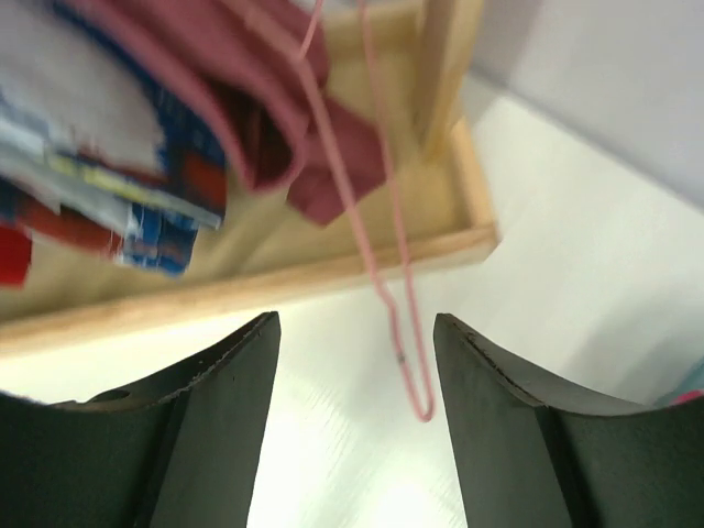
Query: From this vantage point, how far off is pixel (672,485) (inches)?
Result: approx. 1.6 inches
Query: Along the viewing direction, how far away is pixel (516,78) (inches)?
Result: approx. 15.3 inches
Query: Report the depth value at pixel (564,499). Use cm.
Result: approx. 6.1 centimetres
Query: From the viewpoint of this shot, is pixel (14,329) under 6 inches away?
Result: no
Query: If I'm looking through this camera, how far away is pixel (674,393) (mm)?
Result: approx. 328 millimetres
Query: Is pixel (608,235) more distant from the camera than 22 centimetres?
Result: yes
